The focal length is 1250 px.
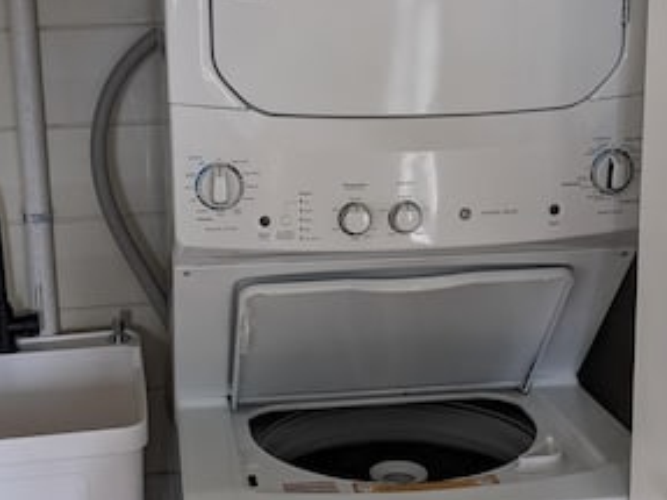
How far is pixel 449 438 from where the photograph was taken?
2.08 meters

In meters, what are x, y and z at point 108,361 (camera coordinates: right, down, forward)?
(-0.41, 0.20, 2.28)

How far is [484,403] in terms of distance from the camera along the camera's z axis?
2.07 m

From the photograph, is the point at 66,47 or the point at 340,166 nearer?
the point at 340,166

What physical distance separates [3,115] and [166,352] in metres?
0.54

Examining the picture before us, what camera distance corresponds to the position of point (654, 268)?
1.52 metres

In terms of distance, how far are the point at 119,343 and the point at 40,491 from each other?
1.53 ft

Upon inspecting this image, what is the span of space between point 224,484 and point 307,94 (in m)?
0.55

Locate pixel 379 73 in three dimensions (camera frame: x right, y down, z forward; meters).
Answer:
(0.06, -0.24, 1.68)

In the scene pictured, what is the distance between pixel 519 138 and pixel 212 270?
1.53 feet

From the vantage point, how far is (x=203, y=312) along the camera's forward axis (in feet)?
6.03

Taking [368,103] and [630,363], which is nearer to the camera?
[368,103]

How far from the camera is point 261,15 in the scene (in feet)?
5.36

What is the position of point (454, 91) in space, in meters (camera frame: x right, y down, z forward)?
(0.16, -0.22, 1.71)

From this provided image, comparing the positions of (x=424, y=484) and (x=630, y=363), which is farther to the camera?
(x=630, y=363)

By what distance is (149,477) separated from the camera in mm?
2456

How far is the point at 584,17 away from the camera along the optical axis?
1.72 metres

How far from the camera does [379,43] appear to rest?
1.67m

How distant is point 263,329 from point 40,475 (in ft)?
1.32

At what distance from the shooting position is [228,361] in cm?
196

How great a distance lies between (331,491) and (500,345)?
0.44 meters
